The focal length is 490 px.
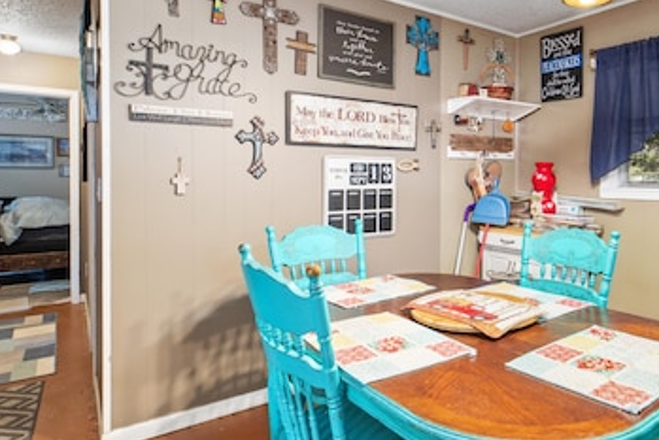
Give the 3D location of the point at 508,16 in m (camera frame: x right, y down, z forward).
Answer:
(1.28, -1.45, 3.19)

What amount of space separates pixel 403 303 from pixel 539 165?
200cm

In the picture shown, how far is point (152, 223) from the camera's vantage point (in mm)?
2562

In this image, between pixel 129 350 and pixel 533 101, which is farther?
pixel 533 101

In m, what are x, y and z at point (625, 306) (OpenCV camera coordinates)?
(1.91, 0.56, 2.85)

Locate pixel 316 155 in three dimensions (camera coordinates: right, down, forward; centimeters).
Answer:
(-5, -38, 292)

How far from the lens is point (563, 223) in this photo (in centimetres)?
300

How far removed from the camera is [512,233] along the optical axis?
307 centimetres

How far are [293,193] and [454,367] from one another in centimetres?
178

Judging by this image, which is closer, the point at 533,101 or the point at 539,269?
the point at 539,269

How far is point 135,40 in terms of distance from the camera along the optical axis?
2440mm

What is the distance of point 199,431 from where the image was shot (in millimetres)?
2641

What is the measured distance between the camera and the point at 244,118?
2.71m

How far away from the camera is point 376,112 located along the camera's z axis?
10.0 ft

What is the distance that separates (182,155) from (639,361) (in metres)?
2.18

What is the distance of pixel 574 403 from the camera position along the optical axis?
1.01 meters

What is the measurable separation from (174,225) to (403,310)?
1.35 m

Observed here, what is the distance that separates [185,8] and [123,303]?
56.5 inches

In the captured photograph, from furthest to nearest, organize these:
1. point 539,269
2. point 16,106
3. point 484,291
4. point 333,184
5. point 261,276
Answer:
point 16,106 > point 333,184 > point 539,269 > point 484,291 > point 261,276

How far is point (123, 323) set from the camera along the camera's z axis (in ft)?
8.35

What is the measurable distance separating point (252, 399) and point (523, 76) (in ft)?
9.61

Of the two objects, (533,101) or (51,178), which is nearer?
(533,101)

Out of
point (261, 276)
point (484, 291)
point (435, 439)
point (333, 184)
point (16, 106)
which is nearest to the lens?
point (435, 439)
